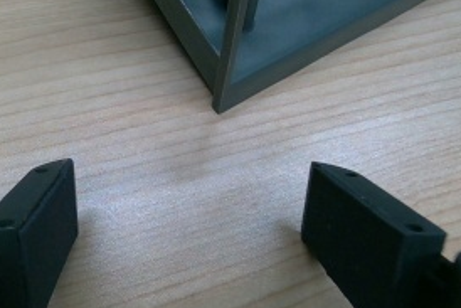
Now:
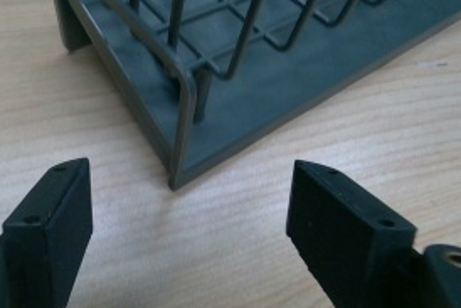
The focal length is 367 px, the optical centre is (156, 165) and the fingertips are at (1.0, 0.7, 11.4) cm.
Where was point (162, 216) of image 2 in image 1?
[206, 140]
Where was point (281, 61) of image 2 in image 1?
out of view
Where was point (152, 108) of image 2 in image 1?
[195, 13]
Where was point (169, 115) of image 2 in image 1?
[215, 21]
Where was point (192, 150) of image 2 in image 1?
[241, 64]
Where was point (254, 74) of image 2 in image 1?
out of view
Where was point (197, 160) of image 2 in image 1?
[247, 74]
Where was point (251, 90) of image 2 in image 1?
out of view
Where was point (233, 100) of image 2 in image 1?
[286, 8]
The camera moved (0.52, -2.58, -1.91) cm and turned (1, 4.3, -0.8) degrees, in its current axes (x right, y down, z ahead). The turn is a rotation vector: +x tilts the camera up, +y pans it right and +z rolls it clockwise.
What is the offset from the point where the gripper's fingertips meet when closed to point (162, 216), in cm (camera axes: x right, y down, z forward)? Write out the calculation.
Match in image 1: (206, 140)
Lens distortion: small
Without the rotation = (206, 140) rotated by (-1, -4.3, 0.8) degrees = (178, 147)
Shift in y = 147 − 216 = -69 px
Pixels from centre = 147 − 165 = -18 px
Depth = (focal length × move down − pixels from centre × move ahead) ÷ shift = (367 × (-2.58) − (-18) × (-1.91)) ÷ (-69) = (-946.86 − 34.38) ÷ (-69) = -981.24 ÷ (-69) = 14.2 cm
Right of the camera = (x − centre x) × depth ÷ focal length = (162 − 156) × 14.2 ÷ 367 = 0.2 cm
Down from the camera = (y − centre y) × depth ÷ focal length = (216 − 165) × 14.2 ÷ 367 = 2.0 cm
From the fingertips = (right, down, depth) − fingertips = (0.2, 2.0, 14.2) − (1.0, 0.7, 11.4) = (-0.8, 1.3, 2.8) cm
Would closing now pinch that exact spot? no
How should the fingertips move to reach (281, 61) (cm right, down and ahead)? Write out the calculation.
Match in image 1: out of view, so can't triangulate
Depth ≈ 16.3 cm
Right of the camera = (x − centre x) × depth ÷ focal length = (281 − 156) × 16.3 ÷ 367 = 5.6 cm
Down from the camera = (y − centre y) × depth ÷ focal length = (61 − 165) × 16.3 ÷ 367 = -4.6 cm
From the fingertips = (right, down, depth) − fingertips = (5.6, -4.6, 16.3) − (1.0, 0.7, 11.4) = (4.6, -5.3, 4.9) cm
Would closing now pinch that exact spot? no
